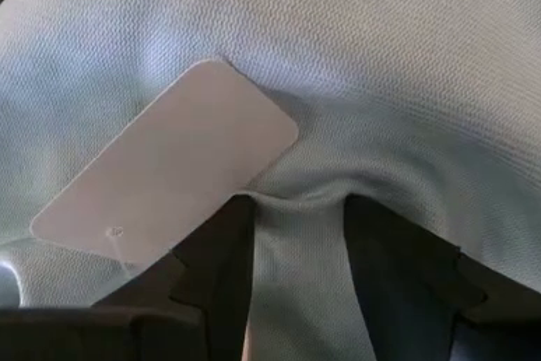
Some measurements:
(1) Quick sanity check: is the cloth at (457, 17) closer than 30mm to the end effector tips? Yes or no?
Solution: No
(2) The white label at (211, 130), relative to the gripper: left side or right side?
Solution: Left
